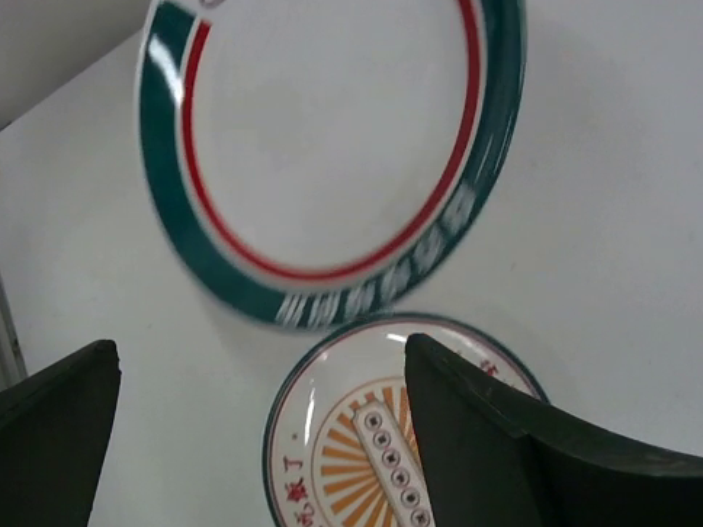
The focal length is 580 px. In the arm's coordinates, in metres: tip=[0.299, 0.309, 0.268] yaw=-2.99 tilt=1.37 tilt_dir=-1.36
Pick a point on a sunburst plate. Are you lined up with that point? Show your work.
Sunburst plate: at (395, 481)
Where the gripper would land, going straight down: (394, 480)
Offset right in the picture ≈ 0.001 m
Offset up in the picture ≈ 0.000 m
Picture right, in the arm's axes = (cos(yaw), sin(yaw)) = (cos(-2.99), sin(-2.99)) = (-0.989, -0.151)
Picture up, in the arm's axes = (-sin(yaw), cos(yaw)) = (0.151, -0.989)
Move = offset right · picture right + offset up · picture up = 0.001 · (-0.989, -0.151) + 0.000 · (0.151, -0.989) = (-0.001, 0.000) m
New position = tip + move = (0.299, 0.309) + (-0.001, 0.000) = (0.298, 0.309) m
Length of the move = √((-0.001)² + 0.000²) = 0.001 m
Lined up (within 0.02 m)? 0.001 < 0.02, so yes
